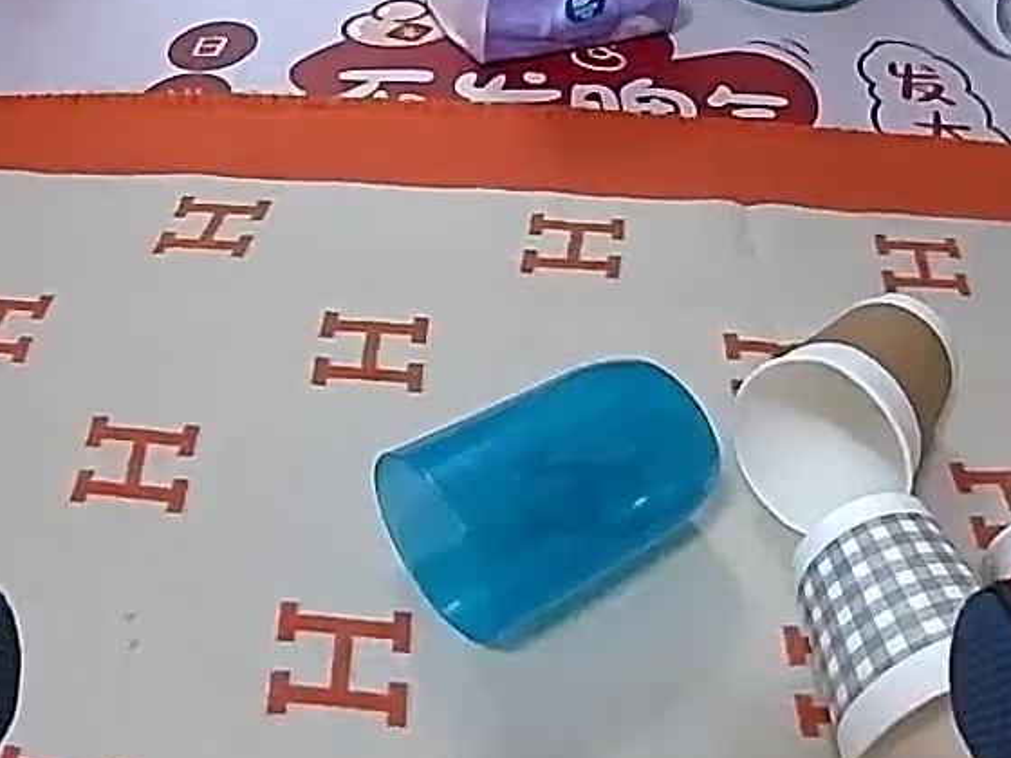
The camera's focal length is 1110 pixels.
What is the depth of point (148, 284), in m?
0.489
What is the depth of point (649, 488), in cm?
35.5
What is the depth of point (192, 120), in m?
0.593
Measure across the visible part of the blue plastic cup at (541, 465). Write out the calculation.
Actual size ~ 7.0 cm
Edges: (508, 399), (602, 586)
Size in pixels = sqrt((602 - 508)**2 + (586 - 399)**2) = 209 px
